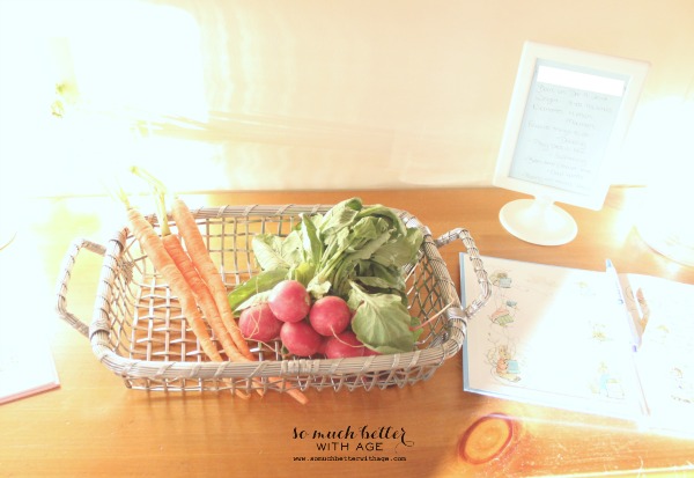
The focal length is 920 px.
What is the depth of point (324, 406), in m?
0.93
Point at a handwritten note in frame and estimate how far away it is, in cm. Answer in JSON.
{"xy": [563, 134], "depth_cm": 108.1}
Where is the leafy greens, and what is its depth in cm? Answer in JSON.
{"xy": [345, 267], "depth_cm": 93.9}
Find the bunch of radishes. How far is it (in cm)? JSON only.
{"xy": [303, 323], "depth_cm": 91.7}
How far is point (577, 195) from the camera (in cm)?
110.6
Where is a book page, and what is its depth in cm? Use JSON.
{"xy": [551, 339], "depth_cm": 101.3}
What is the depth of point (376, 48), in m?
1.09
